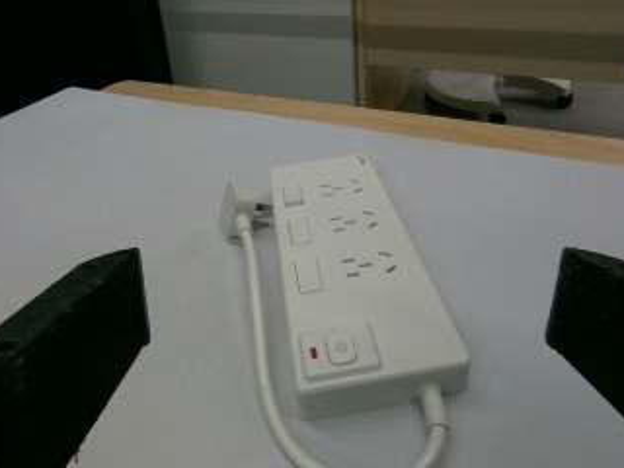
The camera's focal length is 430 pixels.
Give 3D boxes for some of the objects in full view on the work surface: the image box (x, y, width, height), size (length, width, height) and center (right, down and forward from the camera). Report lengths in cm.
1. white power strip: [271, 154, 199, 263]; [20.5, 8.5, 2.7]; [2.1, 1.5, 28.4] cm

